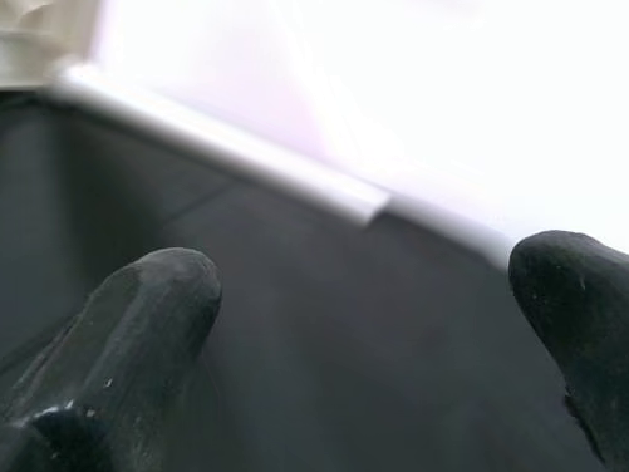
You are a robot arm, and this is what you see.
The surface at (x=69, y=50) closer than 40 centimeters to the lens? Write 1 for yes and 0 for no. 0
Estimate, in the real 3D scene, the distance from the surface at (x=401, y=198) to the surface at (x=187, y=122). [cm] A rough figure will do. 25
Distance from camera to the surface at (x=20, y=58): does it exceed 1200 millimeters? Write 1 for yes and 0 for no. 0
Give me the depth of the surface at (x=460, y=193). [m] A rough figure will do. 0.57
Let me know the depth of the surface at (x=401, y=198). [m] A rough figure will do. 0.58
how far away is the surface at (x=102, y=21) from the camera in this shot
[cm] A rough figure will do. 55
